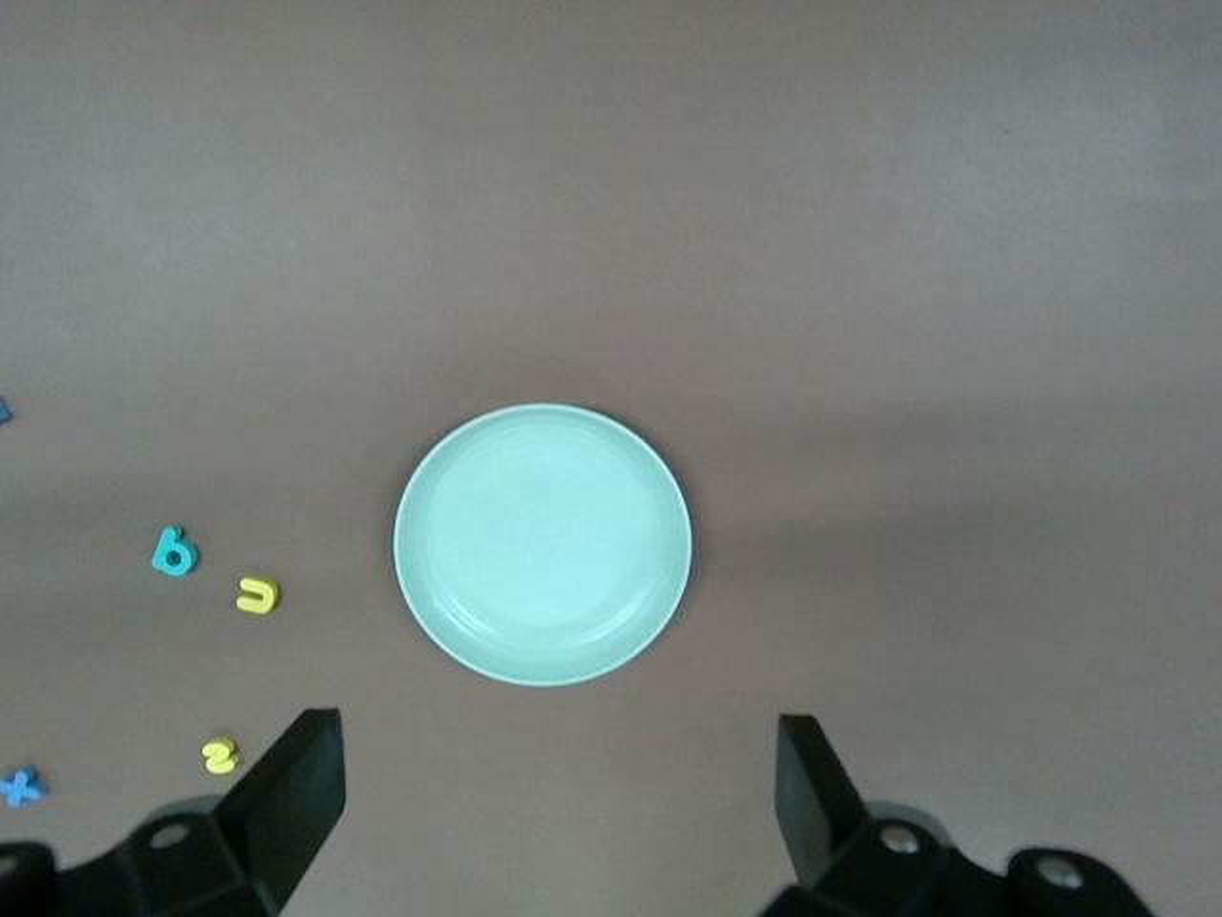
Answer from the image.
Input: Does a 300mm opening suffice to grasp the blue plate across its width? Write 1 for yes and 0 for no.
Output: 1
Input: Guess how far the blue plate is from the lens. Give it in millimetres. Digits only.
Output: 514
